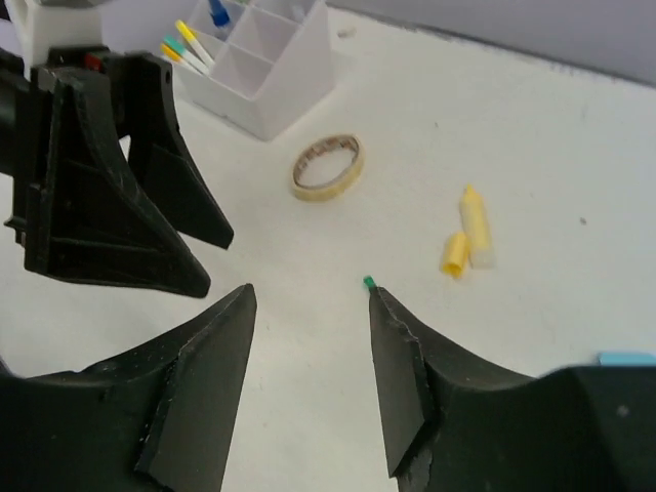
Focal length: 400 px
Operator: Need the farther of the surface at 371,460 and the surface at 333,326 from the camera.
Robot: The surface at 333,326
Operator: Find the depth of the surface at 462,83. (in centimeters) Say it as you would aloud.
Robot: Fifty-five centimetres
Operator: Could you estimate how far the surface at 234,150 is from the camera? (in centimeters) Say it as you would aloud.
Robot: Fifty-five centimetres
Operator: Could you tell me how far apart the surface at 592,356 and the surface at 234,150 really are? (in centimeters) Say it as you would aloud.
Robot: Forty-seven centimetres
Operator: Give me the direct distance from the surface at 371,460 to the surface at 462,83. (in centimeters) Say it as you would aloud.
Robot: Forty-eight centimetres
